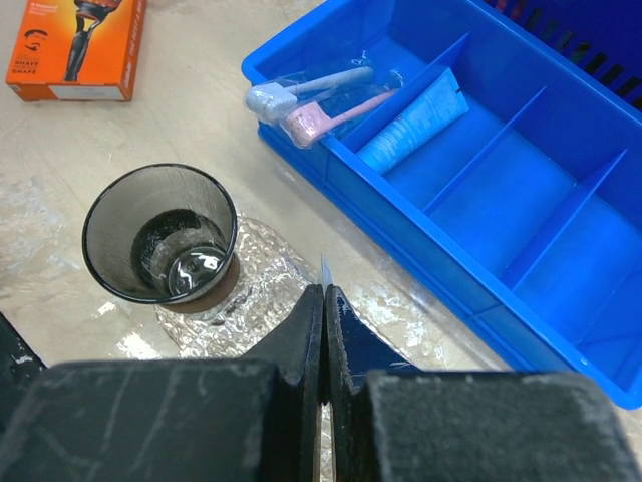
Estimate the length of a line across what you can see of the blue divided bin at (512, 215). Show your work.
Actual span: about 20.7 cm
Edges: (408, 270), (587, 74)
Apparent span = sqrt((587 - 408)^2 + (270 - 74)^2) = 265 px
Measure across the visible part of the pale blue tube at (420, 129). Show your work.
Actual span: about 3.4 cm
Edges: (404, 111), (429, 139)
Apparent span = sqrt((429 - 404)^2 + (139 - 111)^2) = 38 px
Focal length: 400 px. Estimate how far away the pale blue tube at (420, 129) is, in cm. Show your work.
Depth = focal length * actual span / apparent span = 400 * 3.4 / 38 = 35.8 cm
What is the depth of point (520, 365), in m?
0.298
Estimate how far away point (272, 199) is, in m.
0.348
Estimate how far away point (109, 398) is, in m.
0.032
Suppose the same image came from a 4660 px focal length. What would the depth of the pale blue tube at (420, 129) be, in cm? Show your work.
Depth = focal length * actual span / apparent span = 4660 * 3.4 / 38 = 416.9 cm
